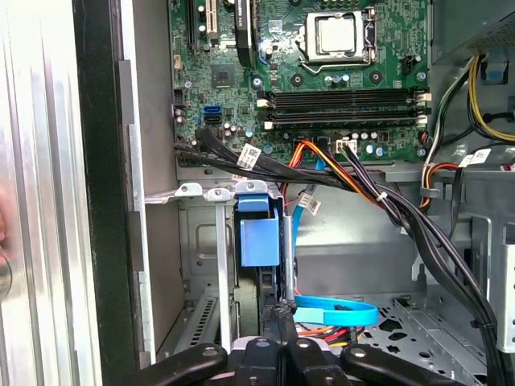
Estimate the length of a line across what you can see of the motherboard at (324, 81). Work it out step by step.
Actual size ~ 24.4 cm
Endpoints: (173, 81), (427, 81)
Size in pixels = 427 - 173 = 254 px
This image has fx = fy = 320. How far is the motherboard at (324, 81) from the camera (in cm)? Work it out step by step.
Depth = focal length * actual size / size in pixels = 320 * 24.4 / 254 = 30.7 cm
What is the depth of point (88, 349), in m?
0.351
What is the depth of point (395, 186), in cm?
32.2
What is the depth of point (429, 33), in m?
0.305
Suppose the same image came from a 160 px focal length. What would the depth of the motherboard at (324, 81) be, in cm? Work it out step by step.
Depth = focal length * actual size / size in pixels = 160 * 24.4 / 254 = 15.4 cm
